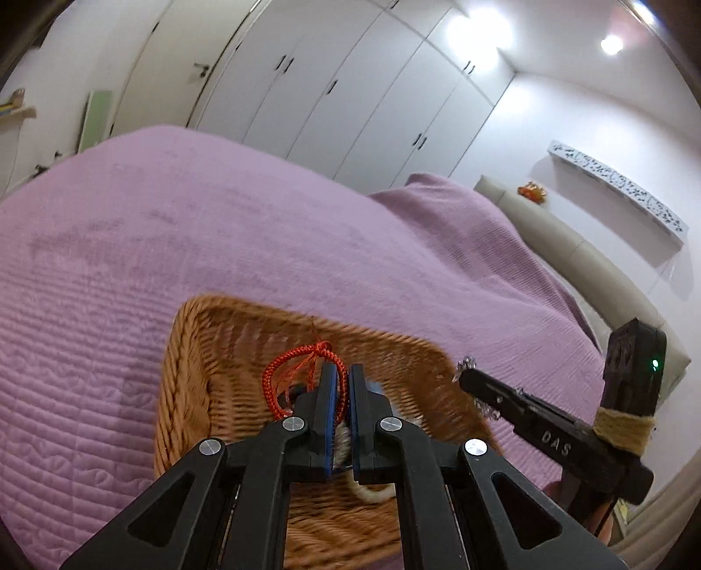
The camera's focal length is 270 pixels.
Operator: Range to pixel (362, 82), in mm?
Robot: 1496 mm
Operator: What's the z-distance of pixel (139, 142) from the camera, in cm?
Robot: 51 cm
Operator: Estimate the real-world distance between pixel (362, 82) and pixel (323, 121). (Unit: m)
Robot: 0.44 m
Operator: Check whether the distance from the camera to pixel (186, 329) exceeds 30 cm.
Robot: no
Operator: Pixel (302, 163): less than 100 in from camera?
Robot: yes
